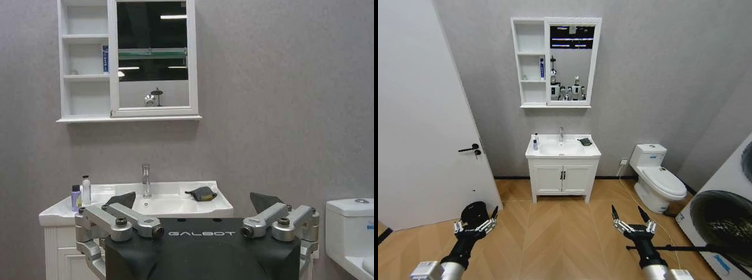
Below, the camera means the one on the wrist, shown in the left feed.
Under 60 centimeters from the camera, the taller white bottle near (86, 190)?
No
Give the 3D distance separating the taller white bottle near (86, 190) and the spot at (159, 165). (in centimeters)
42.2 centimeters
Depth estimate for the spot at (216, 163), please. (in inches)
57.3 inches
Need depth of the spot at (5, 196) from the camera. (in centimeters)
140.0 centimeters
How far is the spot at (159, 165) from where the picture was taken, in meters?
1.439 meters
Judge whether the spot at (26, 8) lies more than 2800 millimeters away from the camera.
No
